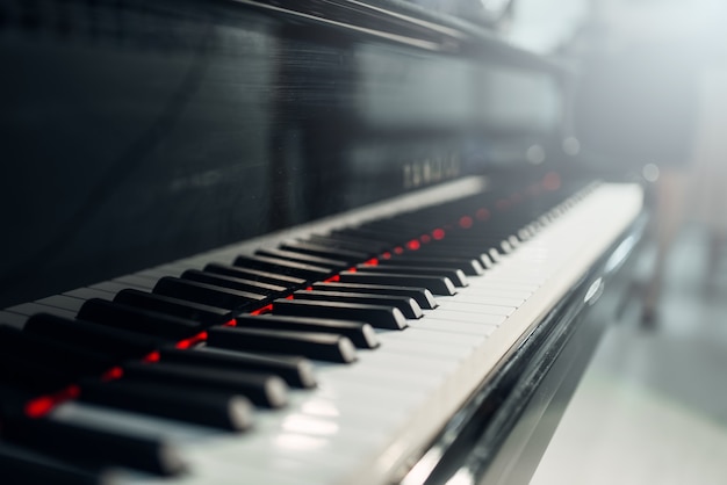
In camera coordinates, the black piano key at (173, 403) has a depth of 45 cm.
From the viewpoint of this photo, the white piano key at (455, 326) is 59 cm away.
